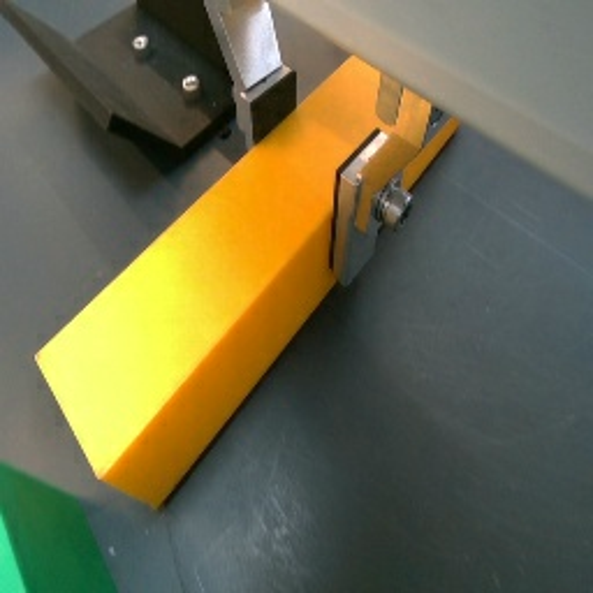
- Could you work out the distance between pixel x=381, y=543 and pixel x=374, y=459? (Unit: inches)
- 0.8 inches
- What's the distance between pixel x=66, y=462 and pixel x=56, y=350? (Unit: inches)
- 1.9 inches
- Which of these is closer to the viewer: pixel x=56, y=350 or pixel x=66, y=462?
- Pixel x=56, y=350
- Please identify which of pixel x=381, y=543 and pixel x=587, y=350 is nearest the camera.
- Pixel x=381, y=543
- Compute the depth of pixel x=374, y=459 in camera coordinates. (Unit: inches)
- 5.0 inches
